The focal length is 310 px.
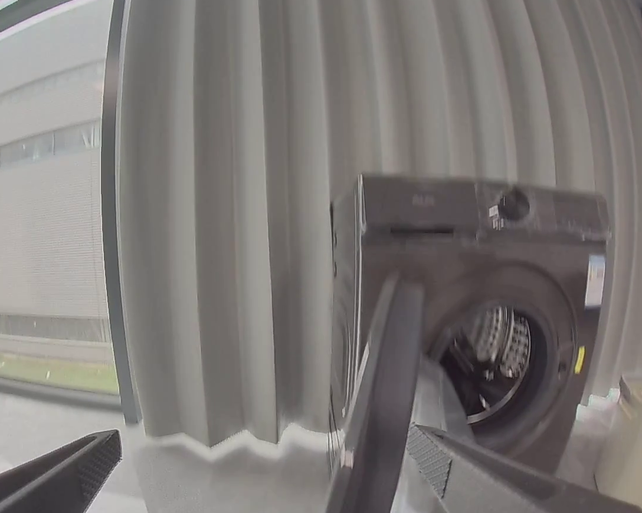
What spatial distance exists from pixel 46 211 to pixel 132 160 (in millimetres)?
615

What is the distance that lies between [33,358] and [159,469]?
1031 millimetres

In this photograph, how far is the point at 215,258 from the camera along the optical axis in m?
0.874

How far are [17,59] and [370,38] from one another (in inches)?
66.28

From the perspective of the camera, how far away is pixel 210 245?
34.04 inches

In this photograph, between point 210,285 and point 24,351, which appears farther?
point 24,351

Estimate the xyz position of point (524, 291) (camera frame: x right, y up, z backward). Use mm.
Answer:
(404, -62, -562)

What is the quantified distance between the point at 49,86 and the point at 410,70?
149.2 cm

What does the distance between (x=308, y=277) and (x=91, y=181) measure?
3.018 feet

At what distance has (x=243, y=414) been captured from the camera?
0.958 m

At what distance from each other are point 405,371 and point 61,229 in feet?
4.539

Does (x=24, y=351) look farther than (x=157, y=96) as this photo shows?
Yes

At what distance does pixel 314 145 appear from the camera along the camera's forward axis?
2.968ft

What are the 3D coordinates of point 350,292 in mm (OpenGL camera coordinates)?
(58, -68, -594)

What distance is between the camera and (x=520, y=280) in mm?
558

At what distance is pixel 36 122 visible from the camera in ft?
3.053

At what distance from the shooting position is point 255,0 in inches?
31.33

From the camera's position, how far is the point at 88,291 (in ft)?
3.353

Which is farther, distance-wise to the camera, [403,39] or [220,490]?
[403,39]

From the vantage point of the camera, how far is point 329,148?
2.916ft

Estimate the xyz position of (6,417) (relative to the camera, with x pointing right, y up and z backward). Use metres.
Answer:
(-1.302, -0.685, -0.750)
